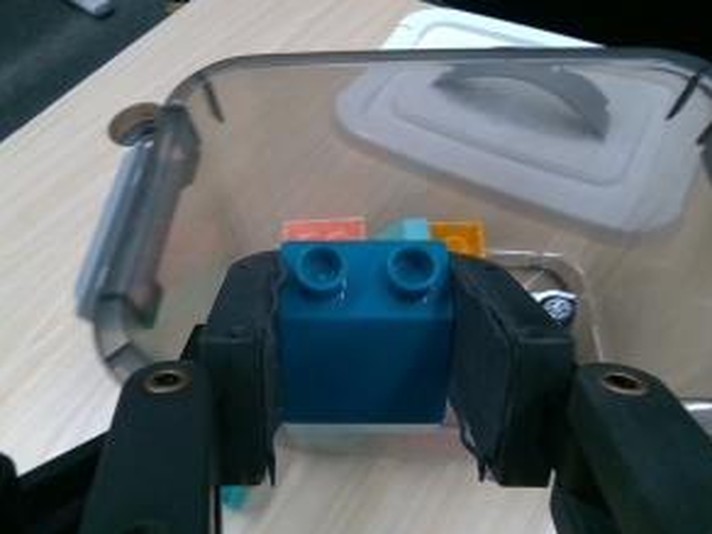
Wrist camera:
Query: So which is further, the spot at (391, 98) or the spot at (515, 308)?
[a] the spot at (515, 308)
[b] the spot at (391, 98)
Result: [b]
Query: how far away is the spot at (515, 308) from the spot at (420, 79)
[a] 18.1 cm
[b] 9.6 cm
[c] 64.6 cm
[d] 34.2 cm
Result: [a]
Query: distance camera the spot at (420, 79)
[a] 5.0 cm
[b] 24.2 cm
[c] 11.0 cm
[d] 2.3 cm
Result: [b]
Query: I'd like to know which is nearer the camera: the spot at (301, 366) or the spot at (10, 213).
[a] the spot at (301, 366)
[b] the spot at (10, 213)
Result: [a]
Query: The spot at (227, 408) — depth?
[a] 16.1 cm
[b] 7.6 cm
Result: [b]
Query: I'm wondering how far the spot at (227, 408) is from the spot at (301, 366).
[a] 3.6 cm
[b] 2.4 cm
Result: [b]
